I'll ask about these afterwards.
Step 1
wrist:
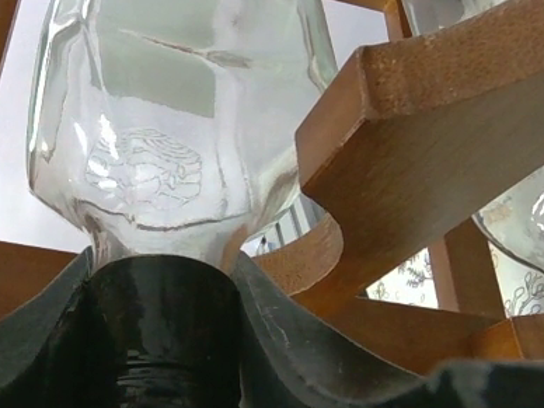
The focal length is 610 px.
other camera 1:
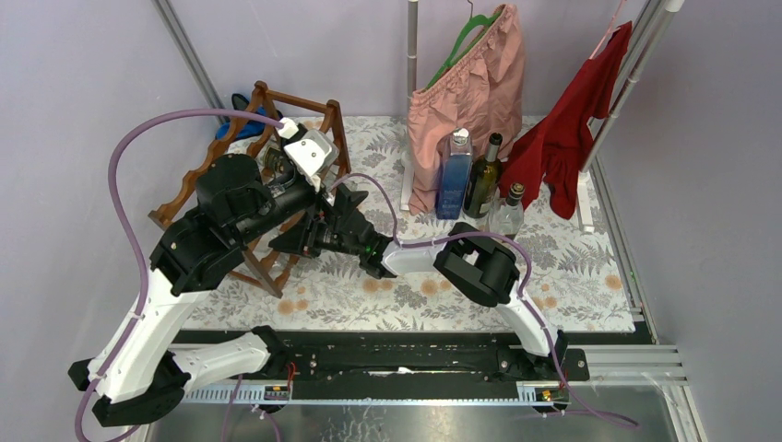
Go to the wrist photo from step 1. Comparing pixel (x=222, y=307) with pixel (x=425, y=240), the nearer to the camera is pixel (x=222, y=307).
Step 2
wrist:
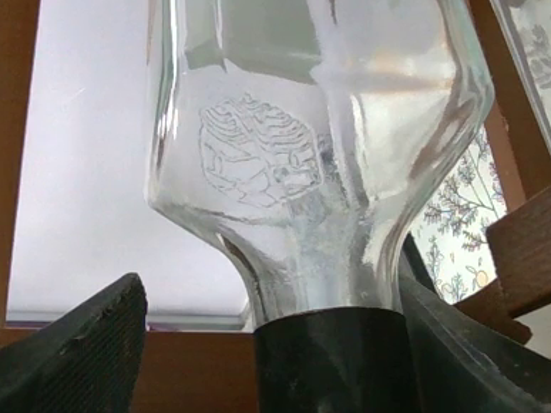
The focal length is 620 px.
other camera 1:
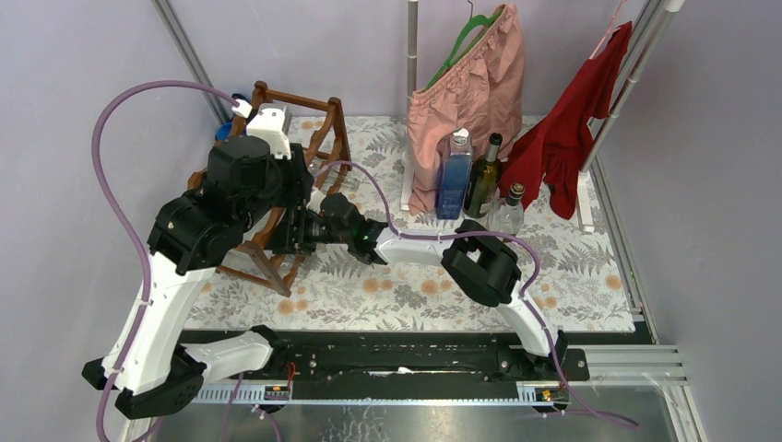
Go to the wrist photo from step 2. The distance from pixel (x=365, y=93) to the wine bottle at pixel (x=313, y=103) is 1 cm.
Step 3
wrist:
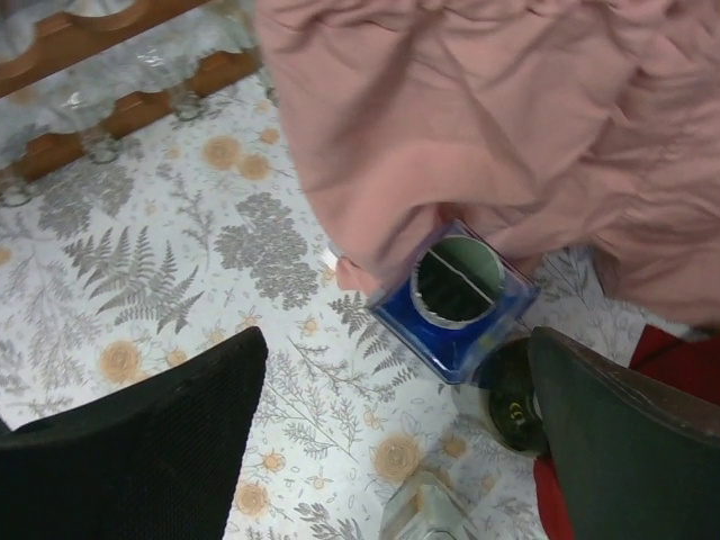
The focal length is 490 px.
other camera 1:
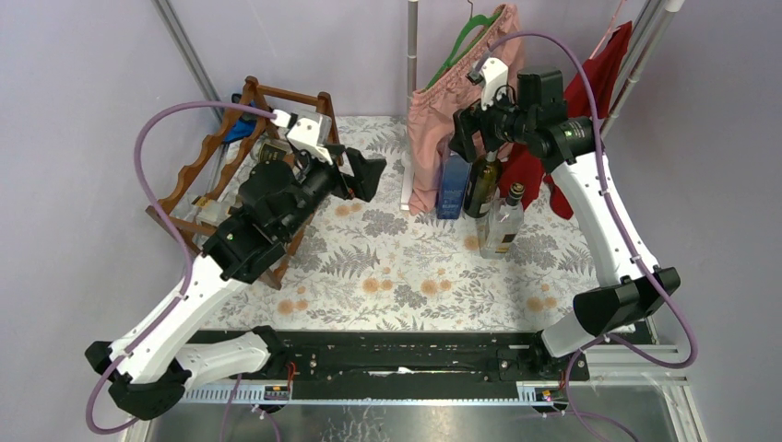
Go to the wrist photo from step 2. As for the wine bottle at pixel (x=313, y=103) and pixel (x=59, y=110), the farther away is pixel (x=59, y=110).
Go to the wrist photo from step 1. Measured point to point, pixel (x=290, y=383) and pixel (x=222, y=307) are 3 cm apart.
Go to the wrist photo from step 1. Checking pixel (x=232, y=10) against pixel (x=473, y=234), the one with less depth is pixel (x=232, y=10).
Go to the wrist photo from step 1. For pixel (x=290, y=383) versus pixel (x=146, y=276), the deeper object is pixel (x=146, y=276).
